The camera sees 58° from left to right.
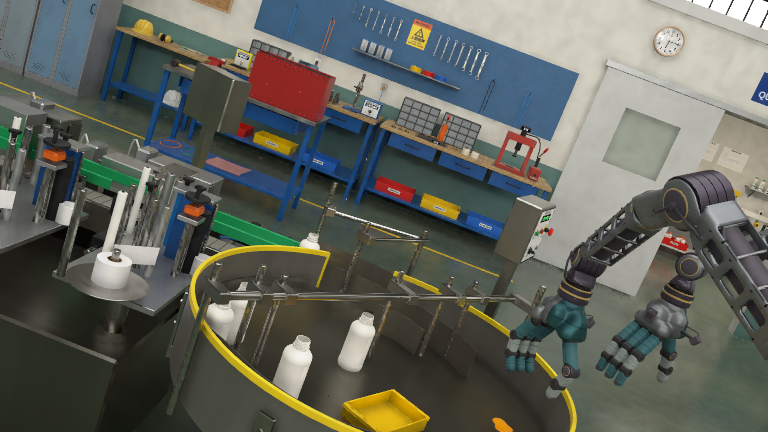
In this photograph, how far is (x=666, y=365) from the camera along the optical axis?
2.058 meters

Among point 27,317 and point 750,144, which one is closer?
point 27,317

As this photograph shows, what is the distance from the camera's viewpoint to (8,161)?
2.194 meters

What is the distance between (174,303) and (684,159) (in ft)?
20.388

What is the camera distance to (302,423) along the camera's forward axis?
1.511 m

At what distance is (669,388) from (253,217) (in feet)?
11.230

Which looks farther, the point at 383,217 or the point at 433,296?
the point at 383,217

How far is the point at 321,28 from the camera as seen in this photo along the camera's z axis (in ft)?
24.316

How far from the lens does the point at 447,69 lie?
7.352m

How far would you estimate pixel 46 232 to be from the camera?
2.255 meters

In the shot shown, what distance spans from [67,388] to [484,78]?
598.6 centimetres

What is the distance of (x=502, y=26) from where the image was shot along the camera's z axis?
284.13 inches

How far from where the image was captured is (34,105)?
9.583 feet

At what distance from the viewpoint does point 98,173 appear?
270.4 cm

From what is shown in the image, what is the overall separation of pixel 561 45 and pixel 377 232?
2.805 meters

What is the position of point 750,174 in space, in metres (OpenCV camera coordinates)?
(5.877, -0.665, 11.174)

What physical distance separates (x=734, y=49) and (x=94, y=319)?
6862 millimetres

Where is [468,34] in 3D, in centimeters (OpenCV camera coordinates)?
(88.0, -189.0, 725.4)

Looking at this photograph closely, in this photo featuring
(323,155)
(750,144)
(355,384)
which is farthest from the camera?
(750,144)

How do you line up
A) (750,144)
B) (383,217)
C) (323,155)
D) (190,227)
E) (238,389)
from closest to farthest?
(238,389) → (190,227) → (383,217) → (323,155) → (750,144)

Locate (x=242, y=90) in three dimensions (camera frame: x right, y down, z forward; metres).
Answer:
(-0.691, -0.613, 3.405)

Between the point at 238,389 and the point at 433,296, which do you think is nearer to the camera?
the point at 238,389

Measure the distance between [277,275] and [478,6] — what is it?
547.5 cm
